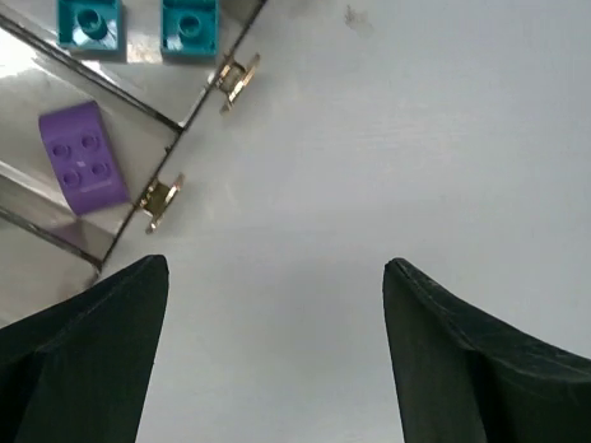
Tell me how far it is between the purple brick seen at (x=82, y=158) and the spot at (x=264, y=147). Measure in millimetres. Estimated: 108 millimetres.
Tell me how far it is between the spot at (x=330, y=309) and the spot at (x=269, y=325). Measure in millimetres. Estimated: 43 millimetres.
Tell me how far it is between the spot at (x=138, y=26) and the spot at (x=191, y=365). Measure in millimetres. Estimated: 215 millimetres.
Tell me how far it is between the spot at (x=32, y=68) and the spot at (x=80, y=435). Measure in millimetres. Estimated: 252 millimetres.
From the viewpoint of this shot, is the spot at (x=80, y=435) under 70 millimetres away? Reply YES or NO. NO
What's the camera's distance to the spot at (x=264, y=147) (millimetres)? Around 316 millimetres.
